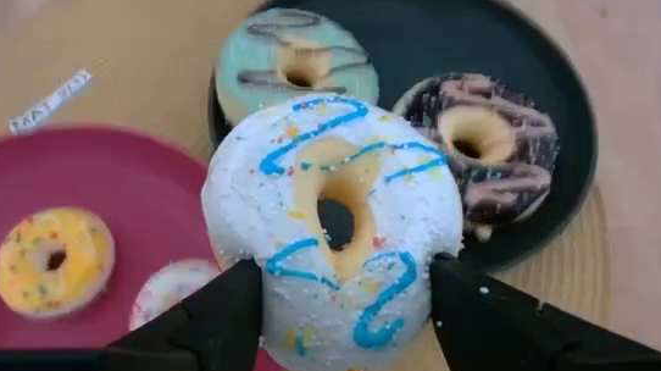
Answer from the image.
the dark plate z-depth ... 25.9cm.
point-to-point distance the white donut at (321, 148)–the yellow donut at (55, 254) ... 15.8cm.
grip width for the white donut at (321, 148) ... 5.6cm.
nearest to cam (the white donut at (321, 148)|the yellow donut at (55, 254)) ... The white donut.
